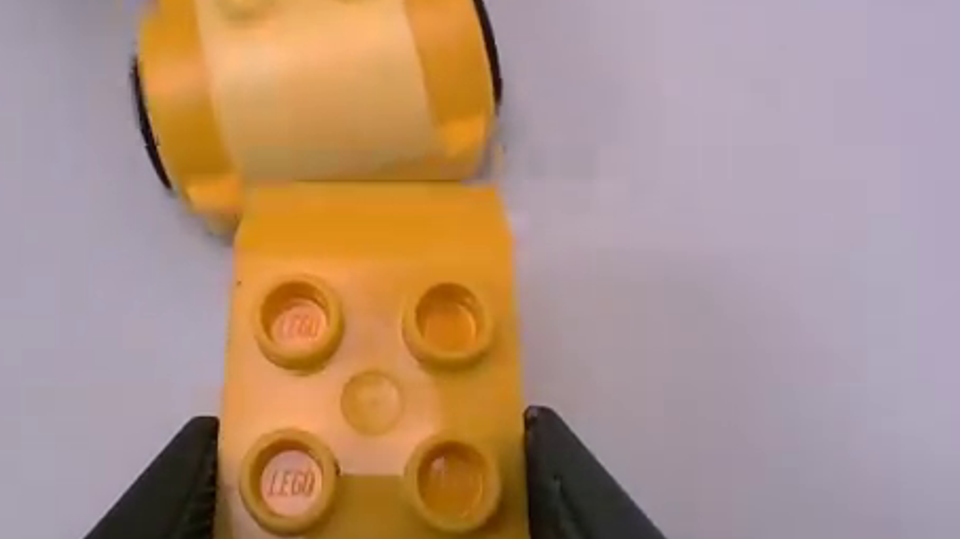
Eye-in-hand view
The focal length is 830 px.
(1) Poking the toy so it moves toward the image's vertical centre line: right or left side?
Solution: left
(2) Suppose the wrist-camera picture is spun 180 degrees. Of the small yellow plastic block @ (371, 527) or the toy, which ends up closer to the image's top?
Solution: the small yellow plastic block
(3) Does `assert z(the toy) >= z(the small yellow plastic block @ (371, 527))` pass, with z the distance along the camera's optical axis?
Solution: yes
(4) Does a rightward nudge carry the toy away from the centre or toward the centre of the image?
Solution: toward the centre
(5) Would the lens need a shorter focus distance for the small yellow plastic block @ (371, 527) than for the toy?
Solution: yes
